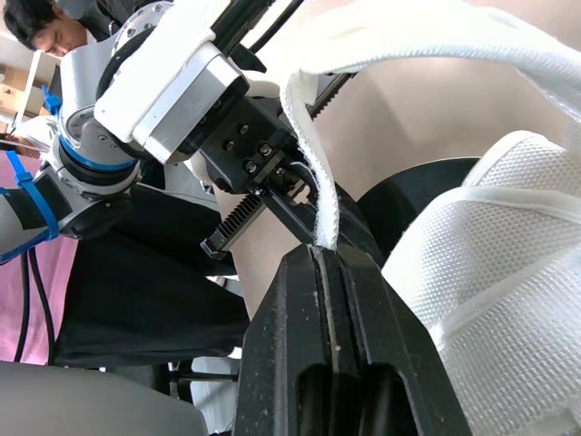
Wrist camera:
Which sits further from the lens, pixel [443, 391] or pixel [325, 18]? -> pixel [325, 18]
From the camera, how far is pixel [517, 282] in metres? Digits only. -> 0.093
What's the camera's distance to pixel [380, 308] in metres? Digits only. -> 0.064
Order pixel [224, 329] and pixel [307, 302] by distance to the camera: which is closest? -> pixel [307, 302]
What depth would a depth sensor at the camera report for pixel [564, 70] in metres? Digits only. -> 0.077
